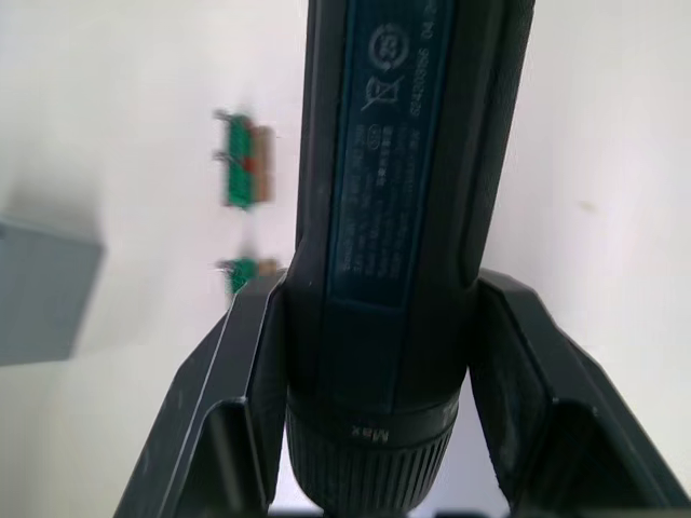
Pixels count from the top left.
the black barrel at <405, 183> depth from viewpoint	0.06 m
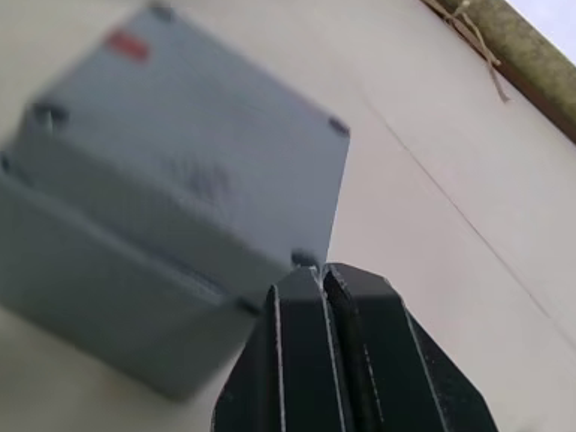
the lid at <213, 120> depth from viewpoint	0.14 m
